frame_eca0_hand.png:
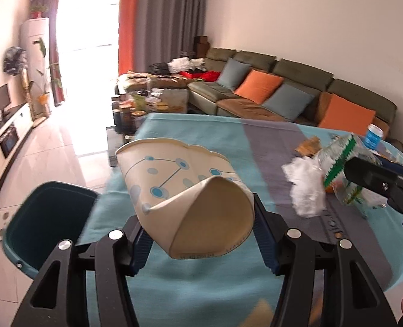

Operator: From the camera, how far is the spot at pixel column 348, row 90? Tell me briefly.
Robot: I'd say 114.7 centimeters.
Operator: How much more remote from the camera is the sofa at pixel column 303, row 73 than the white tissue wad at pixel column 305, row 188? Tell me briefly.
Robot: Roughly 130.1 centimeters.
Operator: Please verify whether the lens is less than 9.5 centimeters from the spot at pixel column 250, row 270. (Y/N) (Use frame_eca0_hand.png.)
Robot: N.
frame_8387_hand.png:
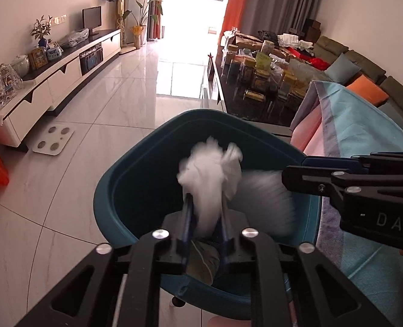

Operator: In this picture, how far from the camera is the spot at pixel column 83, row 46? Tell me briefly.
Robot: The depth is 122.0 centimeters.
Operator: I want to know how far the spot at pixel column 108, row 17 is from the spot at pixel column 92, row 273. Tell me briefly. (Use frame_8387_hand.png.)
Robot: 310.4 centimeters or so.
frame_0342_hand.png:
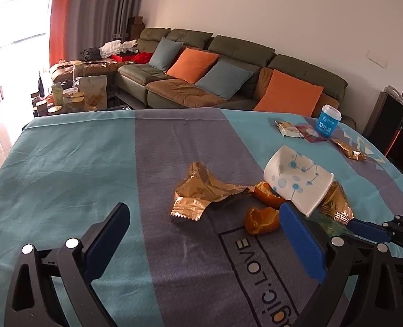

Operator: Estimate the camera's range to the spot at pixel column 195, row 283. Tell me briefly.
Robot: Somewhere near 12.2 centimeters.
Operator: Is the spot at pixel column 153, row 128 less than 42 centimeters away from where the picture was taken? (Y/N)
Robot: Y.
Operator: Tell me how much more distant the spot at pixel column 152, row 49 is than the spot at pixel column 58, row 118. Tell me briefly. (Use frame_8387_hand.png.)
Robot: Depth difference is 132.7 centimeters.
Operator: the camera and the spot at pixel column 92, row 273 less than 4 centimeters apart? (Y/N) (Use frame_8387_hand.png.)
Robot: N.
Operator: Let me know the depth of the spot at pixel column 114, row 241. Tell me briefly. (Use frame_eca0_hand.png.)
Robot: Its depth is about 6.6 centimeters.
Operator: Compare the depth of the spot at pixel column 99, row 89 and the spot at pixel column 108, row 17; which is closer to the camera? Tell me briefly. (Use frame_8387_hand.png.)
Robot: Closer: the spot at pixel column 99, row 89
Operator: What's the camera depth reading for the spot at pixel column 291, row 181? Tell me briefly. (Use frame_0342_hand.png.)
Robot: 17.7 centimeters or so.
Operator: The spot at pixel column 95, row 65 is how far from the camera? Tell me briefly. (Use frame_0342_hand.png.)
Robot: I'd estimate 169.6 centimeters.
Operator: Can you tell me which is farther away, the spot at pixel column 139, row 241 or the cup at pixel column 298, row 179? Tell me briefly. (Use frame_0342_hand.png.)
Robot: The farther one is the cup at pixel column 298, row 179.
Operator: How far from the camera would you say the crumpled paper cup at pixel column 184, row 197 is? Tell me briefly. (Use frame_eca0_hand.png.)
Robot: Roughly 7.0 centimeters.
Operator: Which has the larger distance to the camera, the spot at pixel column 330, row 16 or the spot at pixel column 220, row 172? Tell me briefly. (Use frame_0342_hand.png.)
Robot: the spot at pixel column 330, row 16
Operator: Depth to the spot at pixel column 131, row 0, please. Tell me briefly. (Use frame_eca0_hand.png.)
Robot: About 218.9 centimeters from the camera.
